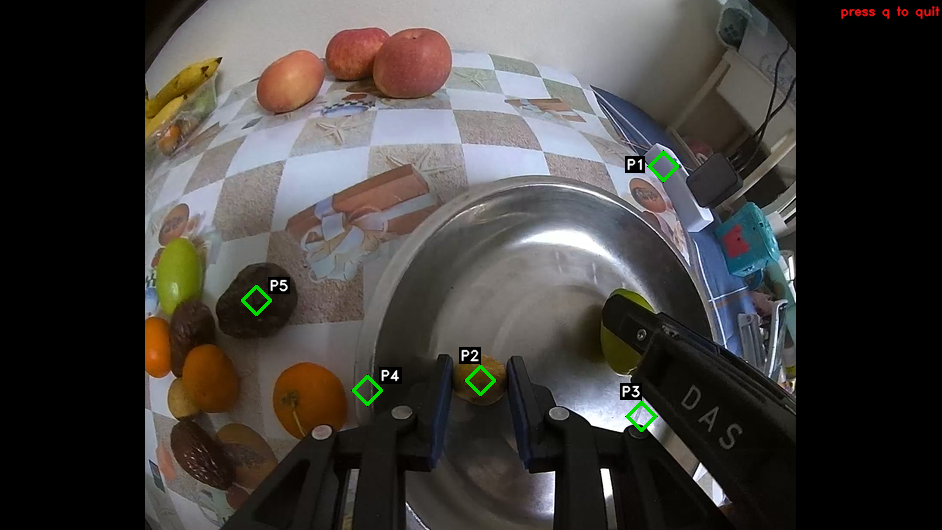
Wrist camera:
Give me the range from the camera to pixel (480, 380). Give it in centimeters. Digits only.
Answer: 10.3
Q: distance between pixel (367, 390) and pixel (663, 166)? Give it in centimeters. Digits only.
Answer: 35.9
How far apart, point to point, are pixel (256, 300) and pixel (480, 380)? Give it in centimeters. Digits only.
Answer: 10.8
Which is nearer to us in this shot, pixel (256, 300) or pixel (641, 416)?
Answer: pixel (256, 300)
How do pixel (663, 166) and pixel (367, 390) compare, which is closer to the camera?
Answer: pixel (367, 390)
